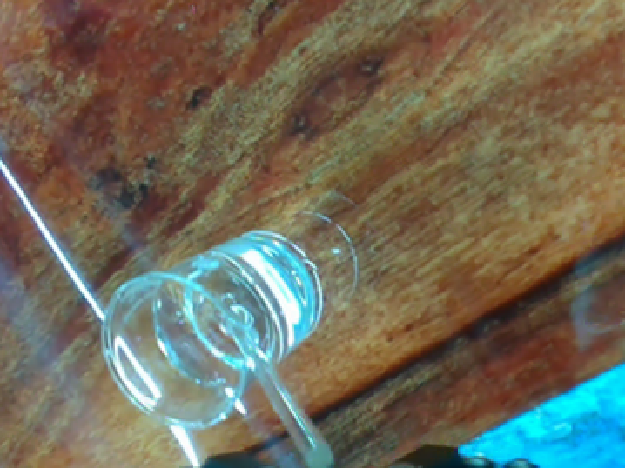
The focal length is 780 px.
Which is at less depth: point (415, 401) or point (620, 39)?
point (620, 39)

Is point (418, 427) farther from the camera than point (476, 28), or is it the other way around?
point (418, 427)

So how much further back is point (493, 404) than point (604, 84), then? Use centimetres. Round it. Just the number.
6

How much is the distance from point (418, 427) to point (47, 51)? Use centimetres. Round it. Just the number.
35

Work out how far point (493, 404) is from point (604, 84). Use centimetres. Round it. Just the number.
19

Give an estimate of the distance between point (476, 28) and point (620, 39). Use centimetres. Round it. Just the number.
7

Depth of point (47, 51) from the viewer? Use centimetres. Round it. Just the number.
54

